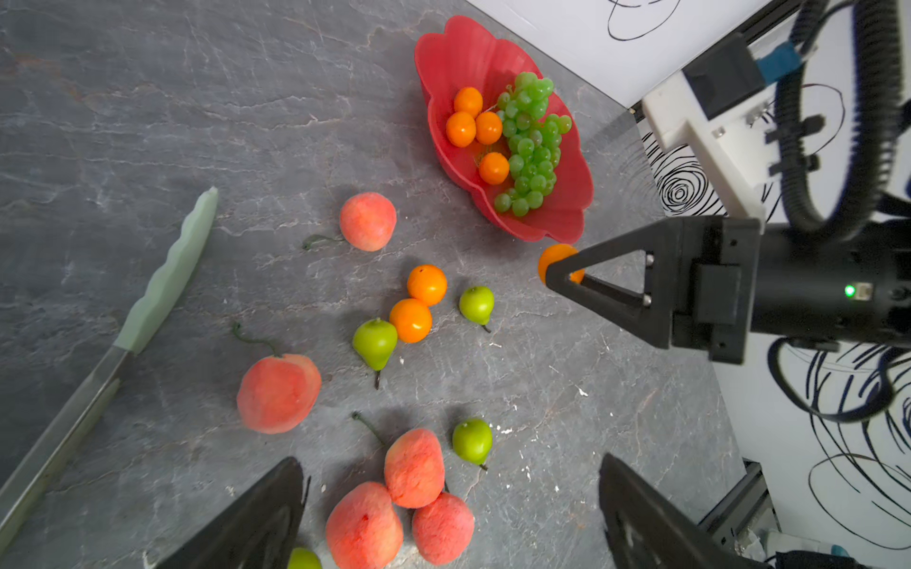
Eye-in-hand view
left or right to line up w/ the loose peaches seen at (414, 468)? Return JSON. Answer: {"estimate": "left"}
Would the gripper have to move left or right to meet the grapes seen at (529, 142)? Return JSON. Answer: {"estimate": "right"}
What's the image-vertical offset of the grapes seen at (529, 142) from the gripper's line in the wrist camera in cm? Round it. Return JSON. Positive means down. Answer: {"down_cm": -6}
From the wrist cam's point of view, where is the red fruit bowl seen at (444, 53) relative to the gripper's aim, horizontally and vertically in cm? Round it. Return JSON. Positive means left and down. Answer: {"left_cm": 0, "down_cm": -14}
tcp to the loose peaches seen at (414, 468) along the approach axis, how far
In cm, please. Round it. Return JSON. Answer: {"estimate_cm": 7}
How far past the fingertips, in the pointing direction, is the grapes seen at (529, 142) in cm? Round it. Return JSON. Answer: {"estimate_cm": 33}
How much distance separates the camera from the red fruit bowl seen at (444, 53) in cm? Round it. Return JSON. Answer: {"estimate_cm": 33}
